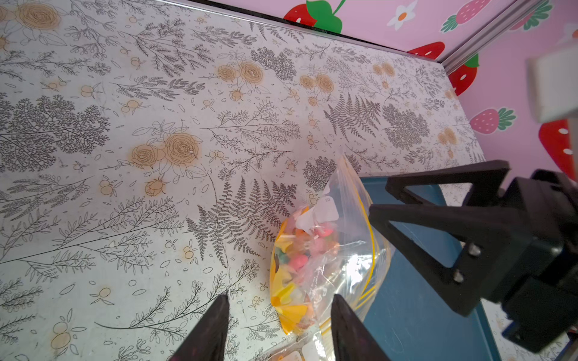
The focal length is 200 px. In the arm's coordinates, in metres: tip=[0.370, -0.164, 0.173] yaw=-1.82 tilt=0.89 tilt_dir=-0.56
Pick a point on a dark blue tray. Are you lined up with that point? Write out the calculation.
Dark blue tray: pixel (416, 328)
Where the gripper would land if lowered vertically: (233, 282)
Gap right in the picture ≈ 0.268 m
Gap up in the picture ≈ -0.065 m
Picture right, in the arm's axes = (cos(yaw), sin(yaw)) = (cos(-1.82), sin(-1.82)) = (-0.247, -0.969)
Picture up, in the arm's axes = (-sin(yaw), cos(yaw)) = (0.969, -0.247)
Move = gap right · picture right + gap up · picture up = 0.268 · (-0.247, -0.969) + (-0.065) · (0.969, -0.247) = (-0.129, -0.244) m
Goal = tip + move = (0.370, -0.164) + (-0.129, -0.244) = (0.241, -0.408) m
Length of the move = √((-0.129)² + (-0.244)²) = 0.276 m
Lined up (within 0.02 m)? 0.276 ≥ 0.02, so no
